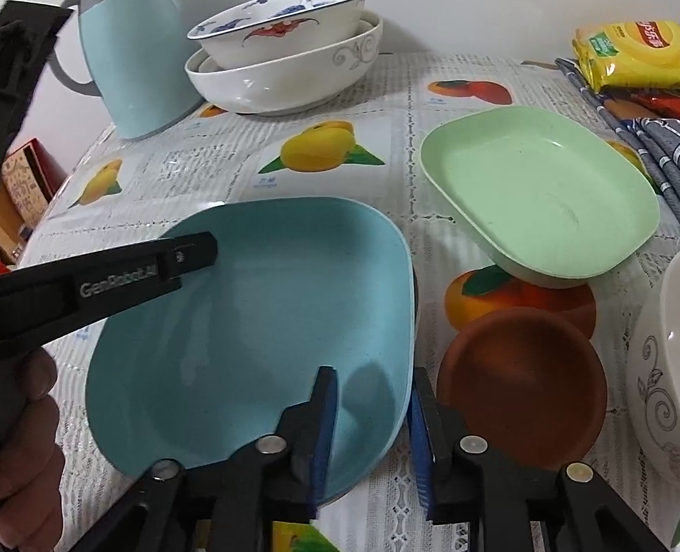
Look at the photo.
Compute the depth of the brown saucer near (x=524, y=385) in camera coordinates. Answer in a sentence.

In camera coordinates, the brown saucer near (x=524, y=385) has a depth of 13.0 cm.

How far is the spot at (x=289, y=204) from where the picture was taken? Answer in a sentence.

The camera is separated from the spot at (x=289, y=204) by 17.1 cm.

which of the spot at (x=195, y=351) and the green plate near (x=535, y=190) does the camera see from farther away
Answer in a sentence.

Of the spot at (x=195, y=351) and the green plate near (x=535, y=190), the camera is farther from the green plate near (x=535, y=190).

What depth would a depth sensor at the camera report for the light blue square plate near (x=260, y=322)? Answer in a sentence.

The camera sees the light blue square plate near (x=260, y=322) at a depth of 16.8 cm.

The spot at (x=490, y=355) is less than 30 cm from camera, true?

yes

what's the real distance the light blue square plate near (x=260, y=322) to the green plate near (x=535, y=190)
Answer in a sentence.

The light blue square plate near (x=260, y=322) and the green plate near (x=535, y=190) sit about 19.2 cm from each other.

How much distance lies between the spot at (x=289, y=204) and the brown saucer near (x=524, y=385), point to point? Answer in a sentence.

From the spot at (x=289, y=204) to the brown saucer near (x=524, y=385) it is 13.7 cm.

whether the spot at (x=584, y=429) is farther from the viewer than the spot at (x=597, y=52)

no

